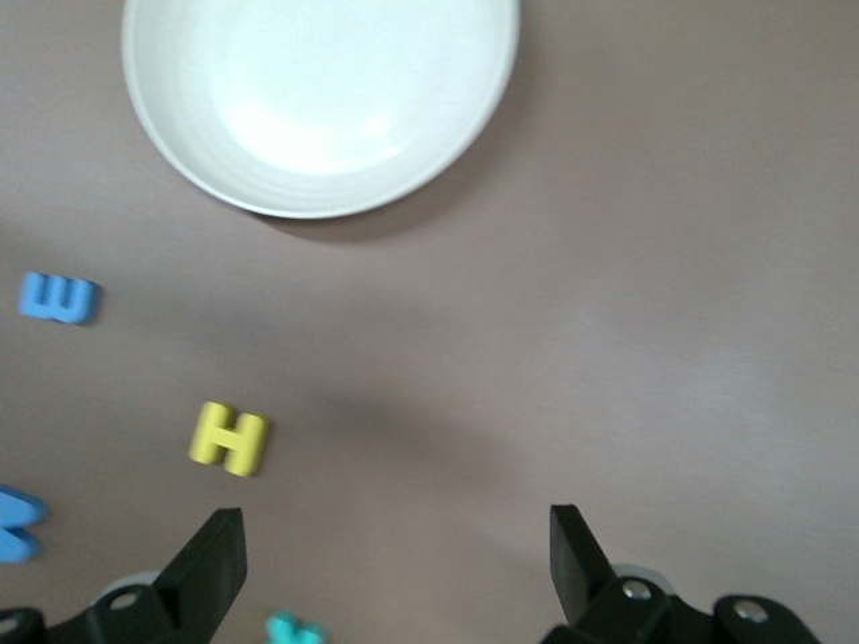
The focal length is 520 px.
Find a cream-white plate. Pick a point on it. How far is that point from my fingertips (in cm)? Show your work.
Where the fingertips would meet: pixel (398, 513), depth ≈ 16.4 cm
Cream-white plate: pixel (299, 108), depth ≈ 28.0 cm
Forward = object depth − fingertip depth = 28.0 − 16.4 = 11.6 cm
Right of the fingertips ≈ -6.1 cm
Down from the fingertips ≈ -17.7 cm
Total distance = √(forward² + right² + down²) = √(11.6² + (-6.1)² + (-17.7)²) = 22.0 cm
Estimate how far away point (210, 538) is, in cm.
12.8
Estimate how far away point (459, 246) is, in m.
0.270
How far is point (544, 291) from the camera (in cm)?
26.4
